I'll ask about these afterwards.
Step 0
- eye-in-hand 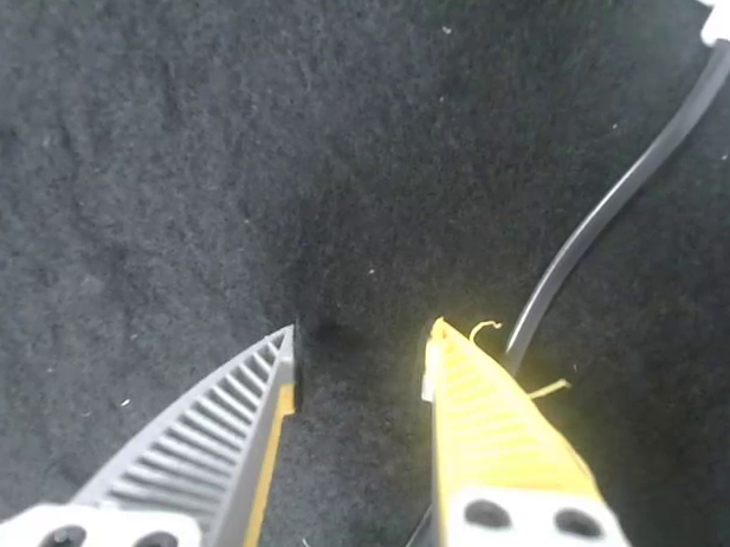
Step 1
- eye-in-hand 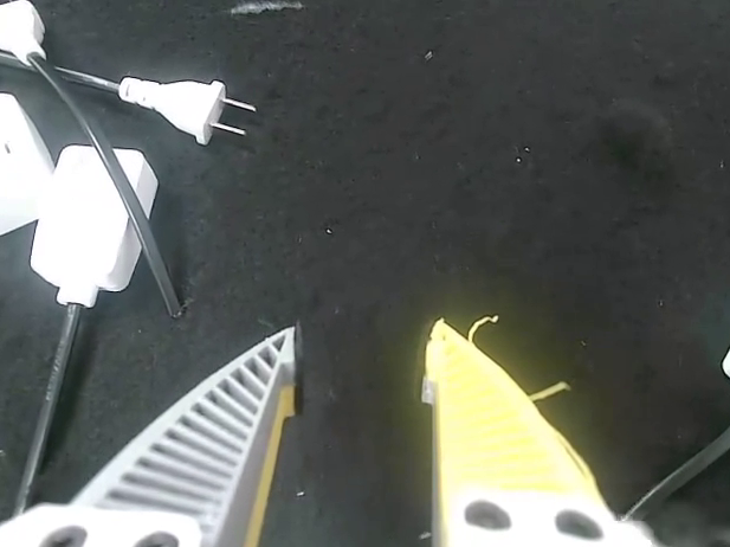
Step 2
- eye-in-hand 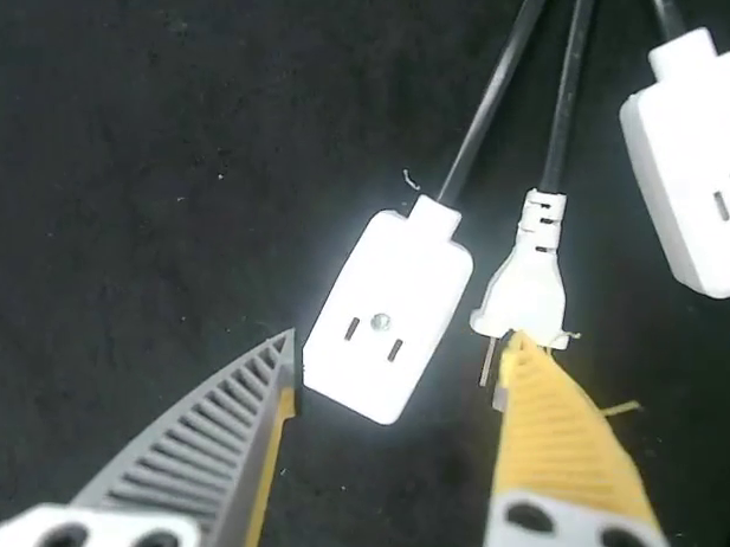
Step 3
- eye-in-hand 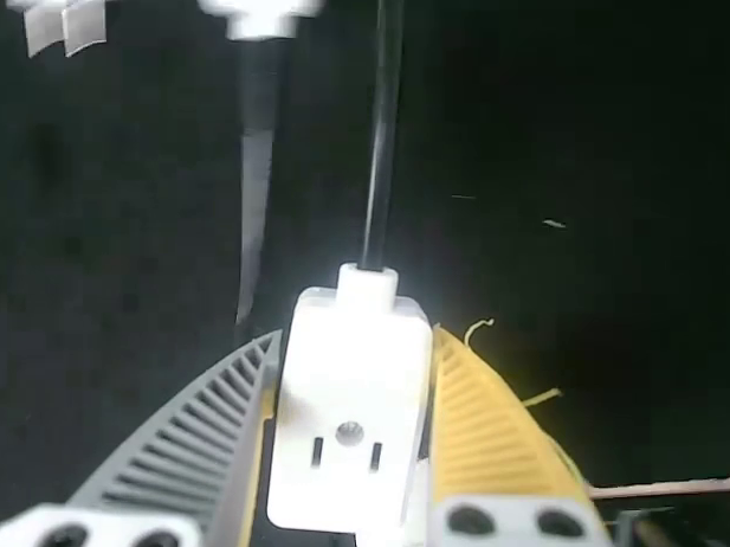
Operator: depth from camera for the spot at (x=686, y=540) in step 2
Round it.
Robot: about 0.15 m
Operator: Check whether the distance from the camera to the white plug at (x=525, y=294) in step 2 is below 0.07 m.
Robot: no
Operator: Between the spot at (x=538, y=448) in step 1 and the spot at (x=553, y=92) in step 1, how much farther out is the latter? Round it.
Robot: about 0.14 m
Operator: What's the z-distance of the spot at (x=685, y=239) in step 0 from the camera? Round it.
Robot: about 0.13 m
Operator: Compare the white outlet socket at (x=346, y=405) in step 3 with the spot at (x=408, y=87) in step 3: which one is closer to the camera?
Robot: the white outlet socket at (x=346, y=405) in step 3
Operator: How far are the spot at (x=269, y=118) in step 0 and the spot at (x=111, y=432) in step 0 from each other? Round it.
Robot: about 0.08 m
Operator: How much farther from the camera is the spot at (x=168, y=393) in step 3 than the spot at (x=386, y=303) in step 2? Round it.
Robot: 0.12 m
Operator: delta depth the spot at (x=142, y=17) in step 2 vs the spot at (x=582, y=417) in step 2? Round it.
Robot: about 0.04 m
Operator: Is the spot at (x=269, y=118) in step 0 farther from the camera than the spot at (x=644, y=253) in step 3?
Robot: no
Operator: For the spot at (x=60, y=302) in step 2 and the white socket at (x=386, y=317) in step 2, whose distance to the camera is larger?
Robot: the spot at (x=60, y=302) in step 2
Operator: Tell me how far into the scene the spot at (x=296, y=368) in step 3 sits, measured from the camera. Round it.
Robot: about 0.12 m
